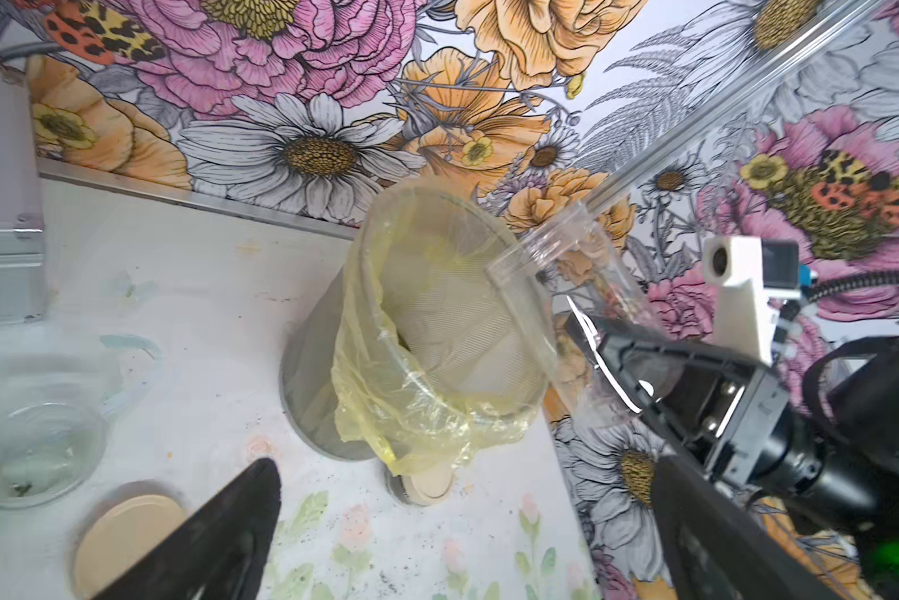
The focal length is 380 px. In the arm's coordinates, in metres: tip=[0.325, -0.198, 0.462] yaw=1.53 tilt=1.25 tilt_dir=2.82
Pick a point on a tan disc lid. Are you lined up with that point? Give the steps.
Tan disc lid: at (138, 523)
Spot straight below the gripper: (165, 567)
Error right in the image ≈ -0.036 m
Error up in the image ≈ 0.030 m
Image right, in the arm's axes = (cos(yaw), sin(yaw)) = (cos(1.53), sin(1.53)) = (0.041, 0.999)
Image up, in the arm's axes = (-sin(yaw), cos(yaw)) = (-0.999, 0.041)
Move = error right × image right + error up × image up = -0.036 × (0.041, 0.999) + 0.030 × (-0.999, 0.041) = (-0.031, -0.035) m
New position = tip + move = (0.325, -0.198) + (-0.031, -0.035) = (0.294, -0.233) m
Length of the move = √((-0.031)² + (-0.035)²) = 0.047 m
Lined up (within 0.02 m)? 0.047 ≥ 0.02, so no
